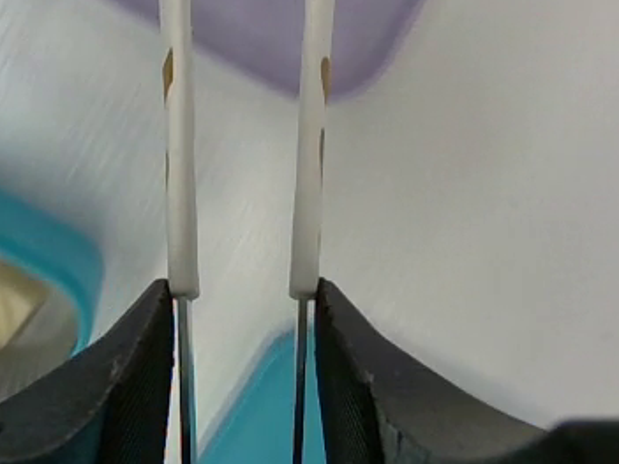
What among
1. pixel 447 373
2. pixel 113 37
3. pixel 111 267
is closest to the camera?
pixel 113 37

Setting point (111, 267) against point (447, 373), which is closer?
point (111, 267)

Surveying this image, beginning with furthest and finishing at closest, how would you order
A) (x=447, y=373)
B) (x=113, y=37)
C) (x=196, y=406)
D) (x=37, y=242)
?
(x=447, y=373) → (x=196, y=406) → (x=113, y=37) → (x=37, y=242)

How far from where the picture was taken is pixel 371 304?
31.2 cm

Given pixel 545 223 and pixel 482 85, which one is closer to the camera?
pixel 482 85

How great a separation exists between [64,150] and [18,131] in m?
0.02

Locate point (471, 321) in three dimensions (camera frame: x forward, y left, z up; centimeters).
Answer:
(32.5, -7.3, -4.1)

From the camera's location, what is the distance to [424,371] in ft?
0.32

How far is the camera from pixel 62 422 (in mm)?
76

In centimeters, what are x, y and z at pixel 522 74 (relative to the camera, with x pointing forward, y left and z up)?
(30.1, -9.1, 6.8)

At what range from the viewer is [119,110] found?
0.879ft

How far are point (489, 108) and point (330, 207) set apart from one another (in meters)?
0.08

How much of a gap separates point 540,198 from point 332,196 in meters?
0.10

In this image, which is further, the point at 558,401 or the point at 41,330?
the point at 558,401

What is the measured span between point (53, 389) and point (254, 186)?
0.20 m

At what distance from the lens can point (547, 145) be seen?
0.31 meters

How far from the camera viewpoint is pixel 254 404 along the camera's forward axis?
31.1 cm

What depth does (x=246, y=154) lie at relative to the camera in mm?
283

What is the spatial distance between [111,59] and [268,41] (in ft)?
0.20

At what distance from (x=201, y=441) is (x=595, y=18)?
0.25m

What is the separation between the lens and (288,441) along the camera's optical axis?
0.32 metres

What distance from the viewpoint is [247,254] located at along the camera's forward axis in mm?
294

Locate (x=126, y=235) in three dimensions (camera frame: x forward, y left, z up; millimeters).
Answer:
(281, 76, -1)
